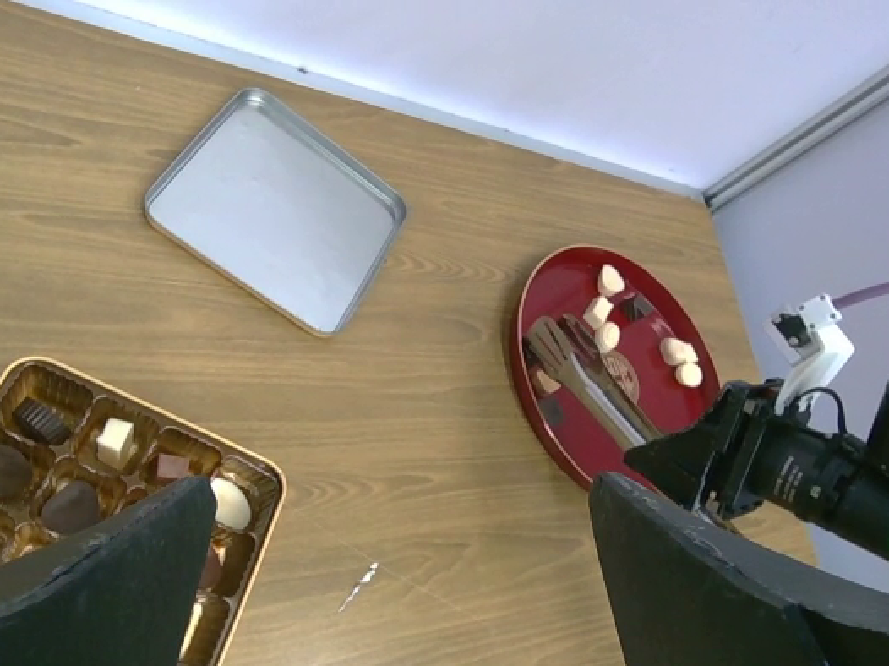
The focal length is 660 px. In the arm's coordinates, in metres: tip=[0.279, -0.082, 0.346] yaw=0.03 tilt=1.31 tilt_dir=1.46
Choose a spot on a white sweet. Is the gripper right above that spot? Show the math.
White sweet: pixel (117, 438)
Going straight down, the gripper lands at: (157, 617)
Gap right in the image ≈ -0.045 m
Gap up in the image ≈ 0.102 m
Image right, in the arm's axes = (cos(yaw), sin(yaw)) = (cos(0.03), sin(0.03)) = (1.000, 0.030)
Image up, in the arm's axes = (-sin(yaw), cos(yaw)) = (-0.030, 1.000)
Move = gap right * image right + gap up * image up = -0.045 * (1.000, 0.030) + 0.102 * (-0.030, 1.000) = (-0.048, 0.101) m
Goal = tip + move = (0.279, -0.082) + (-0.048, 0.101) = (0.231, 0.019) m
Length of the move = sqrt((-0.048)^2 + 0.101^2) = 0.112 m
Lined up (within 0.02 m)? 0.112 >= 0.02, so no
